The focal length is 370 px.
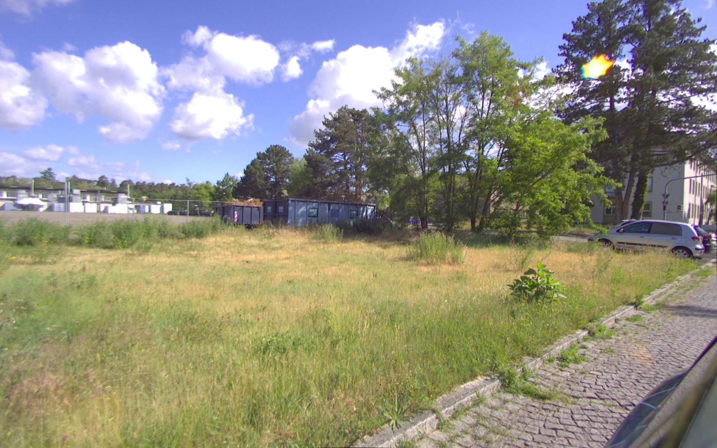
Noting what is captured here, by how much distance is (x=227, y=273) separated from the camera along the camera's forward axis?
8.27m

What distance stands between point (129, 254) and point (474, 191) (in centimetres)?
1440

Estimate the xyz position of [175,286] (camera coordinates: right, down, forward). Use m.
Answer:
(-3.41, 1.24, 7.10)

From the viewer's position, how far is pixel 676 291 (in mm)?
8311

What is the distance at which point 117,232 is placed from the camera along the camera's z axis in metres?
11.4

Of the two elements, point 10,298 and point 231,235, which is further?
point 231,235

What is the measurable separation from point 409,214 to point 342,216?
389cm

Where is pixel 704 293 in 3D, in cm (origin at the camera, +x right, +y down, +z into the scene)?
(751, 152, 795)

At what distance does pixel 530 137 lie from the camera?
15.5 m

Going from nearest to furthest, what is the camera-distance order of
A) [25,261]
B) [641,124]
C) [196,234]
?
[25,261], [196,234], [641,124]

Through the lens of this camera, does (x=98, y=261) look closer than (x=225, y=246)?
Yes

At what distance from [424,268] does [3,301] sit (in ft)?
26.9

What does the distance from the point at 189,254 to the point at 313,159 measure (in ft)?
152

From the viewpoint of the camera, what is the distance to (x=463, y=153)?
1697 centimetres

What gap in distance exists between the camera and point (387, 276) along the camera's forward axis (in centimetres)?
819

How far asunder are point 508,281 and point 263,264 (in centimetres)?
622

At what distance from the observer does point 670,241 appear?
1406 cm

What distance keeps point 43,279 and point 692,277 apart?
15.6 m

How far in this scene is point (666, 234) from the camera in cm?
1415

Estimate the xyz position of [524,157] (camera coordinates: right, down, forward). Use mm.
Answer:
(8125, -2849, 17622)

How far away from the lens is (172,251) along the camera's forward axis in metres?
11.7

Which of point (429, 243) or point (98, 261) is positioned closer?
point (98, 261)

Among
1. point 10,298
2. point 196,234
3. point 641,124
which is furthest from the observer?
point 641,124
